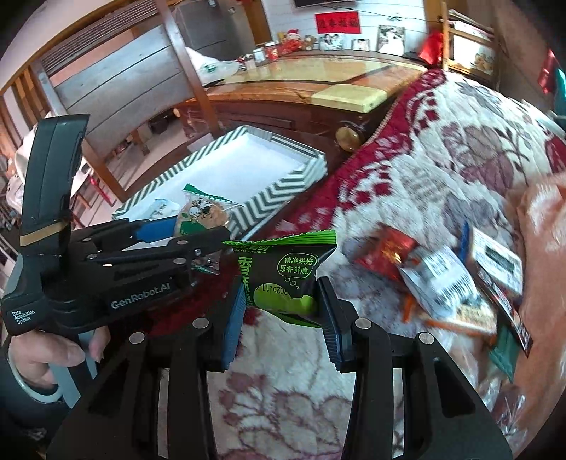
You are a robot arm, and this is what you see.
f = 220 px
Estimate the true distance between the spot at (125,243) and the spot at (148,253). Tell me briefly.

Looks like 7.2 cm.

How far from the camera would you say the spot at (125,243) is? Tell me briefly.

Close to 15.0 cm.

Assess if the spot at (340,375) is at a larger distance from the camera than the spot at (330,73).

no

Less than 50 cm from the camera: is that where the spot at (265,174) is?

yes

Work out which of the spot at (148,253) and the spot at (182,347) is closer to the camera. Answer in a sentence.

The closer one is the spot at (182,347).

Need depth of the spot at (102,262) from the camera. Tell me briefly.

About 8.8 cm from the camera.

